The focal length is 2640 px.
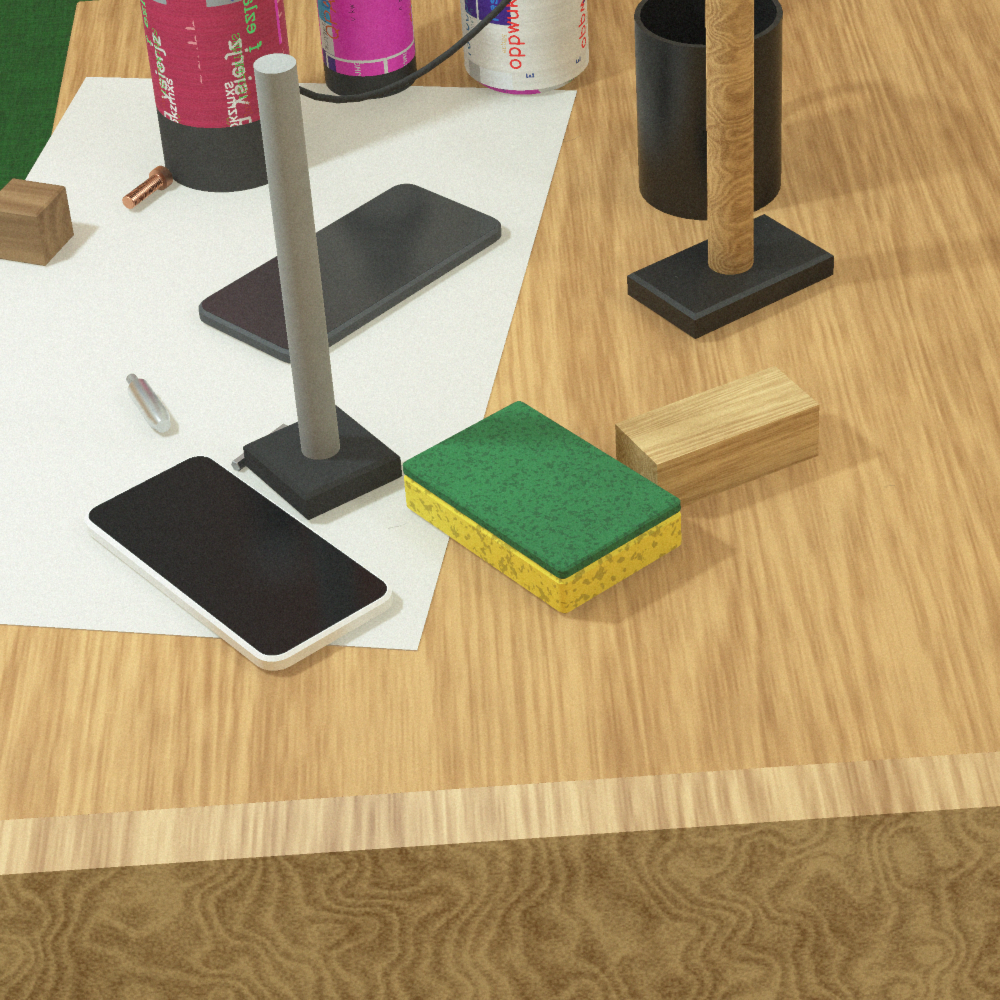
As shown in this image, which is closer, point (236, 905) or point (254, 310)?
point (236, 905)

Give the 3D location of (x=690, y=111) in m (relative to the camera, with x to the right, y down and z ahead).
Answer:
(0.098, -0.200, 1.355)

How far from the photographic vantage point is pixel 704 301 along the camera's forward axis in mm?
1301

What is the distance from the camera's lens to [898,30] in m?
1.551

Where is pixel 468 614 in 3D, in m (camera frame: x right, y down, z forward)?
(-0.014, 0.050, 1.143)

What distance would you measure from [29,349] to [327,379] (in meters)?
0.211

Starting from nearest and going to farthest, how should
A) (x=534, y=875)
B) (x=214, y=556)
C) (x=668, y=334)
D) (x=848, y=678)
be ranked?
(x=534, y=875) → (x=848, y=678) → (x=214, y=556) → (x=668, y=334)

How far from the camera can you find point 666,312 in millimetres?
1310

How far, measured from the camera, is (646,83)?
136.5 centimetres

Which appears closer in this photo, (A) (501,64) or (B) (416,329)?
(B) (416,329)

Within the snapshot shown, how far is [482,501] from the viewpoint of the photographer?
3.814ft

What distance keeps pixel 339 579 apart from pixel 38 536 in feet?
0.493

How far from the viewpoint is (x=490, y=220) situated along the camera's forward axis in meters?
1.387

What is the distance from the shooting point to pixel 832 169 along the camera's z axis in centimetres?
142.7

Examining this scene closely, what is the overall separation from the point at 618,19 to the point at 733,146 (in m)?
0.331

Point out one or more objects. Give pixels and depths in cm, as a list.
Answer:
- mug [685, 107]: 135.4 cm
- cube [33, 221]: 137.4 cm

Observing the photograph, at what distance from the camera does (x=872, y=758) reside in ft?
3.465

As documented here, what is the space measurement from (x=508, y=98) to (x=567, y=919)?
89.1 centimetres
